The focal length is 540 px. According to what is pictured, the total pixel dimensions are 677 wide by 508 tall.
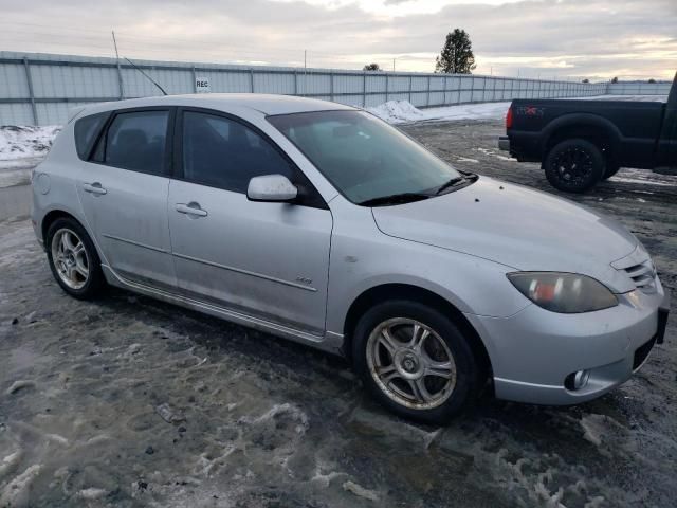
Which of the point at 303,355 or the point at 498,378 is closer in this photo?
the point at 498,378

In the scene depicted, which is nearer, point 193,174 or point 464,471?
point 464,471

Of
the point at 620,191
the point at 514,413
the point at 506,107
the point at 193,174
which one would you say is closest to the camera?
the point at 514,413

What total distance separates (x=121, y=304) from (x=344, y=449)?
2.67 metres

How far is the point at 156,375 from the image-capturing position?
3410 millimetres

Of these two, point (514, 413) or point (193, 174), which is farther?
point (193, 174)

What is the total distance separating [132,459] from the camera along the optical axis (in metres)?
2.64

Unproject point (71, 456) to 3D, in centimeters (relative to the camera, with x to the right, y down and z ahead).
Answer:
(-132, 100, 266)

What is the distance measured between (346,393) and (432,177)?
1.54 metres

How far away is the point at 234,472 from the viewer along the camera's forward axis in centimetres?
256

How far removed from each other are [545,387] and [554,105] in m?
7.21

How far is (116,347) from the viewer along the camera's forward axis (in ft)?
12.4

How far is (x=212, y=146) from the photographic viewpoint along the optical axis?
11.8ft

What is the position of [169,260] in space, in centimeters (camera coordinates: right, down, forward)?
(-117, 5, 373)

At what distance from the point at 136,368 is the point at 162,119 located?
176 centimetres

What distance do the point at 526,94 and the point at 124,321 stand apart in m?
63.1

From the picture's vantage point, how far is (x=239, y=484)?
8.15ft

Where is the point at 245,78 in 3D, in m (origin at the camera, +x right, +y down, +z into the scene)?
(-4.28, -8.10, 24.84)

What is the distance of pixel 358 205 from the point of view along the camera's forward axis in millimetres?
3000

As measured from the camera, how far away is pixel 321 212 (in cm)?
303

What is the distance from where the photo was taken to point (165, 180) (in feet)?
12.2

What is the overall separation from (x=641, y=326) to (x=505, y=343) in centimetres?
72

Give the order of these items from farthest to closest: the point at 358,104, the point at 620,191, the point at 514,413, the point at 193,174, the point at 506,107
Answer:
1. the point at 506,107
2. the point at 358,104
3. the point at 620,191
4. the point at 193,174
5. the point at 514,413
